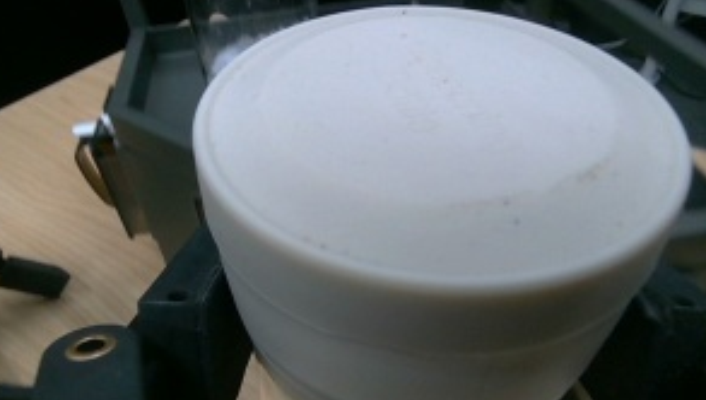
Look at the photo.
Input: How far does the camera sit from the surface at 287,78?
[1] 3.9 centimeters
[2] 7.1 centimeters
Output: 2
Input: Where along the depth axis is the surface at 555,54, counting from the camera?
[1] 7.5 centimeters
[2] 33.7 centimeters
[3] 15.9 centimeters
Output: 1
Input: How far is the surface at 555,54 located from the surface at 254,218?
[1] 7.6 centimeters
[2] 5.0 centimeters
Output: 2
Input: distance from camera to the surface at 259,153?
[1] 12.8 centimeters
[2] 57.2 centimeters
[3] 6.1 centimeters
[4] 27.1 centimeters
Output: 3
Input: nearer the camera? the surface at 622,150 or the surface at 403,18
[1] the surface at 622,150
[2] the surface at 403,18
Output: 1
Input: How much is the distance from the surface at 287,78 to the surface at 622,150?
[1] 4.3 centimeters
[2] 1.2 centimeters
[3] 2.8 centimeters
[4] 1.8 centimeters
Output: 1
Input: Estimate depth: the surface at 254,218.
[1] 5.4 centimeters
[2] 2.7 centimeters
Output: 1
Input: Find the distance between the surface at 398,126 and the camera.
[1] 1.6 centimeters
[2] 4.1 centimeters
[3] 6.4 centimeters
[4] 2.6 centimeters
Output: 3
